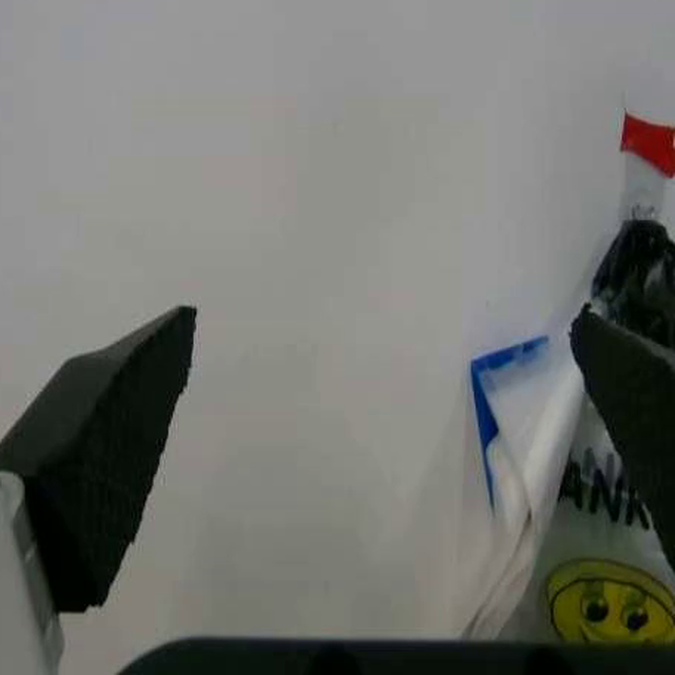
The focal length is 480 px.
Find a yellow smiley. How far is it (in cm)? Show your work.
Pixel: (601, 601)
Edge pixels: (548, 601), (674, 601)
Size in the image = 674 - 548 = 126 px
Real size: about 10.4 cm
Depth = focal length * real size / size in the image = 480 * 10.4 / 126 = 39.6 cm
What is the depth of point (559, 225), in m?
0.425
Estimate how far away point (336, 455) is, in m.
0.422
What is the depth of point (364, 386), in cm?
42.0
